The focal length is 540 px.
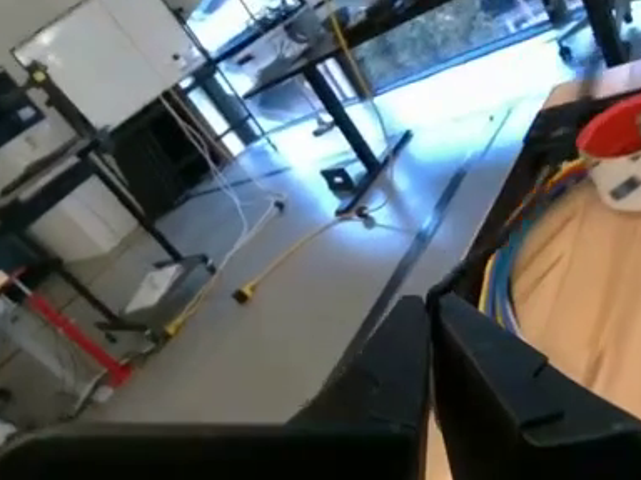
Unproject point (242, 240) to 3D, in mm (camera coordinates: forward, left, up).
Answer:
(3409, 474, -4)

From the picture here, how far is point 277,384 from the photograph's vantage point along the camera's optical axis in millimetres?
2003

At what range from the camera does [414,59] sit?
11.868 feet

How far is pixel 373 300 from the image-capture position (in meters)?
2.065

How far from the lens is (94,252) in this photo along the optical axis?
4.305 m

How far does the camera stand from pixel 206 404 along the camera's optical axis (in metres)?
2.173

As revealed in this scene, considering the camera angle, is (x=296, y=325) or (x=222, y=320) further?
(x=222, y=320)

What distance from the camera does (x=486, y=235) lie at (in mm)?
457

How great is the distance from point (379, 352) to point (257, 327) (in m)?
2.395

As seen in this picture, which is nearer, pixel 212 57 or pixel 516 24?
pixel 516 24

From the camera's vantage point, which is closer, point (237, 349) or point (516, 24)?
point (237, 349)

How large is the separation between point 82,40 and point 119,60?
262 mm

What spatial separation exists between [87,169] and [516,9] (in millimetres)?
2613

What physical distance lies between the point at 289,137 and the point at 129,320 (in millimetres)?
2057

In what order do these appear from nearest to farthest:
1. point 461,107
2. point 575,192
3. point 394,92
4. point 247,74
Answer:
1. point 575,192
2. point 247,74
3. point 461,107
4. point 394,92

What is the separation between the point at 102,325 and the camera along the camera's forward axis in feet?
10.540

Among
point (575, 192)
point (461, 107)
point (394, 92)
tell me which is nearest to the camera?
point (575, 192)

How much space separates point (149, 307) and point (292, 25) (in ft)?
5.410

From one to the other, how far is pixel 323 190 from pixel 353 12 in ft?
4.217

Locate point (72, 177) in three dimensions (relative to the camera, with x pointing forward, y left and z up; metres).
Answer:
(2.881, 1.269, 0.324)

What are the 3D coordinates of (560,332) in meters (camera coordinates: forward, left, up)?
(0.352, -0.162, -0.063)

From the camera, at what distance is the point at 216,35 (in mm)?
4125

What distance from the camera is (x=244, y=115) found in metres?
4.647
